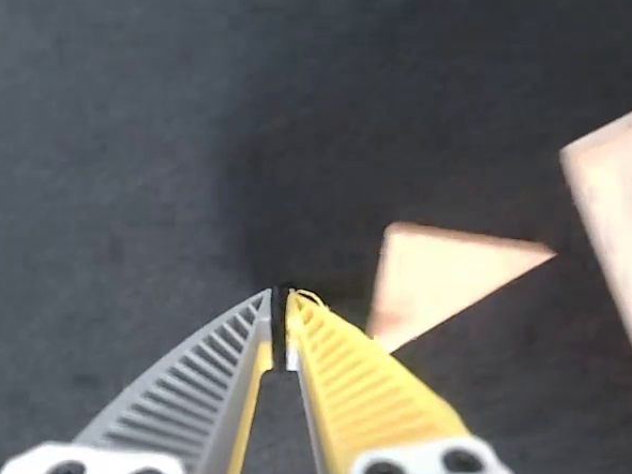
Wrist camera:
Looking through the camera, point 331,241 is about 4 inches away.
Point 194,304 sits 5 inches from the camera.
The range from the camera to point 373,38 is 4 inches.
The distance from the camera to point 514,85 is 4 inches.
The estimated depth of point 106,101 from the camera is 4 inches.
